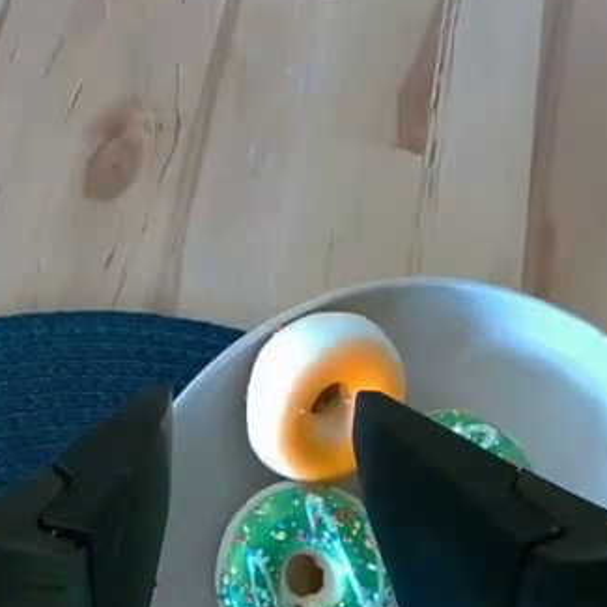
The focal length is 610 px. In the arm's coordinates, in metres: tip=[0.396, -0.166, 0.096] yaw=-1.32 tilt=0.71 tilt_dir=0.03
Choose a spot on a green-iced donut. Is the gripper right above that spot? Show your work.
Green-iced donut: at (301, 578)
Spot straight below the gripper: (212, 462)
Error right in the image ≈ 0.025 m
Error up in the image ≈ -0.031 m
Image right, in the arm's axes = (cos(yaw), sin(yaw)) = (cos(-1.32), sin(-1.32)) = (0.248, -0.969)
Image up, in the arm's axes = (-sin(yaw), cos(yaw)) = (0.969, 0.248)
Move = error right × image right + error up × image up = 0.025 × (0.248, -0.969) + (-0.031) × (0.969, 0.248) = (-0.024, -0.032) m
New position = tip + move = (0.396, -0.166) + (-0.024, -0.032) = (0.372, -0.198) m
Length of the move = √((-0.024)² + (-0.032)²) = 0.040 m
Lined up (within 0.02 m)? 0.040 ≥ 0.02, so no
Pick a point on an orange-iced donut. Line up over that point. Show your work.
Orange-iced donut: at (325, 359)
Spot straight below the gripper: (212, 462)
Error right in the image ≈ 0.029 m
Error up in the image ≈ 0.027 m
Image right, in the arm's axes = (cos(yaw), sin(yaw)) = (cos(-1.32), sin(-1.32)) = (0.248, -0.969)
Image up, in the arm's axes = (-sin(yaw), cos(yaw)) = (0.969, 0.248)
Move = error right × image right + error up × image up = 0.029 × (0.248, -0.969) + 0.027 × (0.969, 0.248) = (0.033, -0.021) m
New position = tip + move = (0.396, -0.166) + (0.033, -0.021) = (0.429, -0.187) m
Length of the move = √(0.033² + (-0.021)²) = 0.039 m
Lined up to begin with (within 0.02 m)? 0.039 ≥ 0.02, so no
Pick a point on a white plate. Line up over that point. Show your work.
White plate: at (508, 359)
Spot straight below the gripper: (212, 462)
Error right in the image ≈ 0.099 m
Error up in the image ≈ 0.035 m
Image right, in the arm's axes = (cos(yaw), sin(yaw)) = (cos(-1.32), sin(-1.32)) = (0.248, -0.969)
Image up, in the arm's axes = (-sin(yaw), cos(yaw)) = (0.969, 0.248)
Move = error right × image right + error up × image up = 0.099 × (0.248, -0.969) + 0.035 × (0.969, 0.248) = (0.058, -0.087) m
New position = tip + move = (0.396, -0.166) + (0.058, -0.087) = (0.454, -0.253) m
Length of the move = √(0.058² + (-0.087)²) = 0.105 m
Lined up to begin with (within 0.02 m)? 0.105 ≥ 0.02, so no
